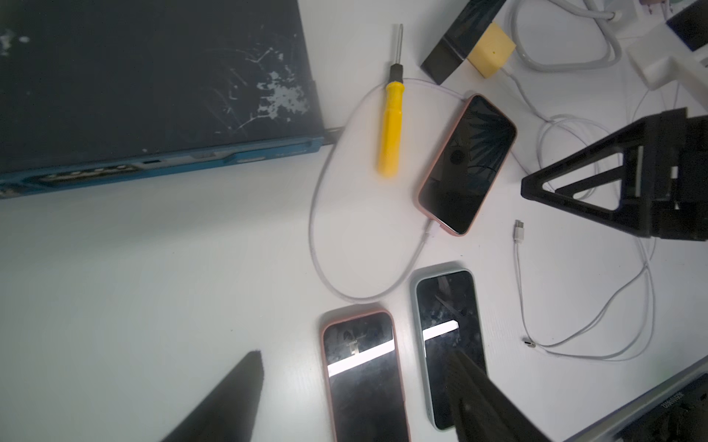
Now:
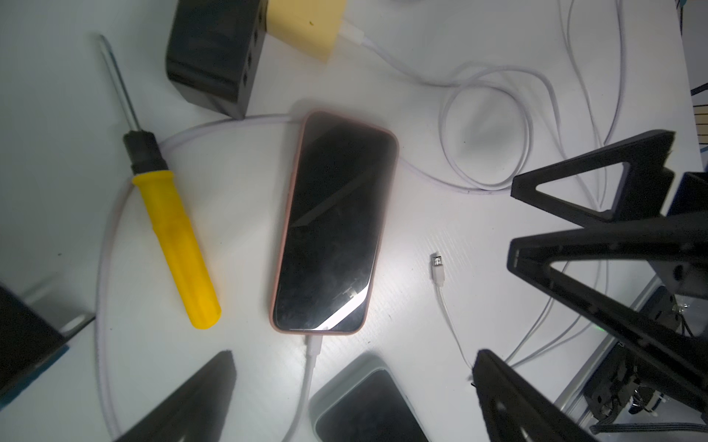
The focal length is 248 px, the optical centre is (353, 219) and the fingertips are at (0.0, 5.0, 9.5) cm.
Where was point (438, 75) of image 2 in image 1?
[543, 112]
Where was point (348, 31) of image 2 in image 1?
[506, 66]
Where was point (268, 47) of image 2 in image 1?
[462, 61]
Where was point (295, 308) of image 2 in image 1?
[432, 196]
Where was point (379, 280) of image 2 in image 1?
[481, 215]
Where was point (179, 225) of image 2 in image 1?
[398, 112]
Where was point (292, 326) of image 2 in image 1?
[425, 206]
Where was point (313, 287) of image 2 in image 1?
[445, 190]
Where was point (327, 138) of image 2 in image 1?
[480, 113]
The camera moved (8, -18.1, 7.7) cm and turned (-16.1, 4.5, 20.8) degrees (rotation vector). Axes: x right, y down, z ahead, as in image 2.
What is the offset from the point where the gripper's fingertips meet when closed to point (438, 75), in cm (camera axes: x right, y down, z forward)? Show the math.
Same point in image 1: (543, 112)
Lens distortion: small
Corrected for the turn = (543, 112) rotated by (16.1, -4.5, -20.8) degrees = (481, -48)
Disparity in y = -48 − 75 = -123 px
Pixels from centre = -48 − 219 = -267 px
Depth = (focal length × move down − pixels from centre × move ahead) / disparity = (248 × (-18.1) − (-267) × 7.7) / (-123) = (-4488.8 − (-2055.9)) / (-123) = -2432.9 / (-123) = 19.8 cm
Right of the camera ≈ 6.8 cm
Down from the camera ≈ -10.7 cm
From the fingertips = (right, down, depth) − fingertips = (6.8, -10.7, 19.8) − (0.0, 5.0, 9.5) = (6.8, -15.7, 10.3) cm
If I closed now, would that point be between the fingertips? no
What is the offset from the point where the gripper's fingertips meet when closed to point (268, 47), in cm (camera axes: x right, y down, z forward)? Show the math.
Same point in image 1: (462, 61)
Lens distortion: small, but non-square pixels can throw off triangulation
Depth by eye ≈ 16.4 cm
Right of the camera ≈ -5.6 cm
Down from the camera ≈ -10.7 cm
From the fingertips = (right, down, depth) − fingertips = (-5.6, -10.7, 16.4) − (0.0, 5.0, 9.5) = (-5.6, -15.7, 6.9) cm
If I closed now, would that point be between the fingertips? no
